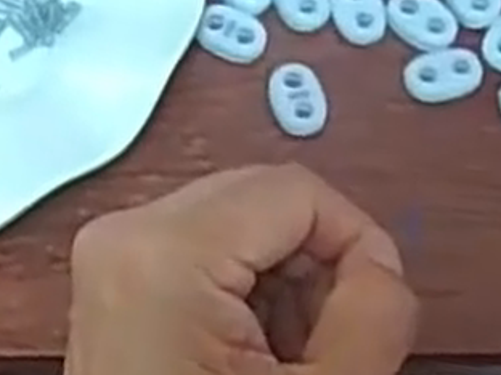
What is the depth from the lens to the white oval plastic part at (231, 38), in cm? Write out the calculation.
Edges: (199, 25), (266, 46)
Real span across the view: about 2.1 cm
Span in the image = sqrt((266 - 199)^2 + (46 - 25)^2) = 70 px
Focal length: about 1210 px
Distance from the camera = focal length * real span / span in the image = 1210 * 2.1 / 70 = 36.3 cm
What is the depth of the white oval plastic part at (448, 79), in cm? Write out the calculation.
Edges: (403, 84), (483, 68)
Real span across the view: about 2.4 cm
Span in the image = sqrt((483 - 403)^2 + (84 - 68)^2) = 82 px
Distance from the camera = focal length * real span / span in the image = 1210 * 2.4 / 82 = 35.4 cm
